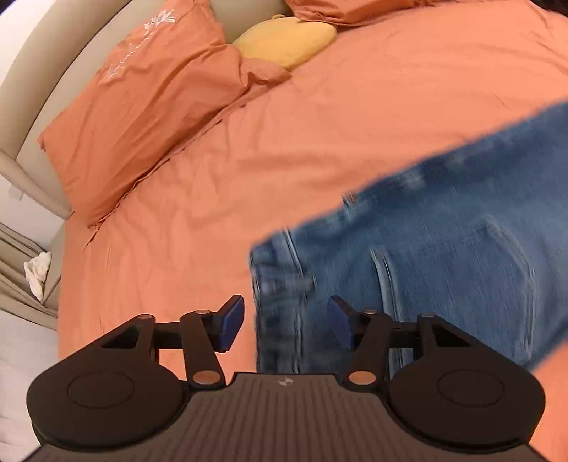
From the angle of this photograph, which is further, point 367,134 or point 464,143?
point 367,134

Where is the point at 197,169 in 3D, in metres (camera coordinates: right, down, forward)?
(-0.159, -0.117, 0.449)

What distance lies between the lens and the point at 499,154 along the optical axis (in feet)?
0.644

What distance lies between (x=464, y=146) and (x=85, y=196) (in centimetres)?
75.0

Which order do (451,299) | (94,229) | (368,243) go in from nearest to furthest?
1. (451,299)
2. (368,243)
3. (94,229)

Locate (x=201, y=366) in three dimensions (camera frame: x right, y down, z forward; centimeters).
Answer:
(-2.3, 3.7, 6.4)

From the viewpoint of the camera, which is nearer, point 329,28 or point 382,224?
point 382,224

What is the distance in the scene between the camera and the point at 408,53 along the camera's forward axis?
0.339 metres

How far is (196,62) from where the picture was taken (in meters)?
0.418

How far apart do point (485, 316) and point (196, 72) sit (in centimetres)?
57.1

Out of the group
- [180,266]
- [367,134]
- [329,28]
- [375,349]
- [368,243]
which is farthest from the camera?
[329,28]

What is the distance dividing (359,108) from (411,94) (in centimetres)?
8.0

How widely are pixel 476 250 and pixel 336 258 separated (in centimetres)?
12.3

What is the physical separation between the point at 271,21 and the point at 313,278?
2.104 ft

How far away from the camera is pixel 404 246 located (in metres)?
0.205

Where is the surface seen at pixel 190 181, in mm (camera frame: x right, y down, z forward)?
(-170, -94, 443)

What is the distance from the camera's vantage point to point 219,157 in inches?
16.79

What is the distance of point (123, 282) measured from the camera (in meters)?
0.403

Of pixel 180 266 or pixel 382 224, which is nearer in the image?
pixel 382 224

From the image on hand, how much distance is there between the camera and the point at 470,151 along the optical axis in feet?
0.698

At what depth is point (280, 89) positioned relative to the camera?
1.468 feet

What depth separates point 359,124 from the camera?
316mm

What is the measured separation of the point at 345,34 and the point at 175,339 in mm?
632
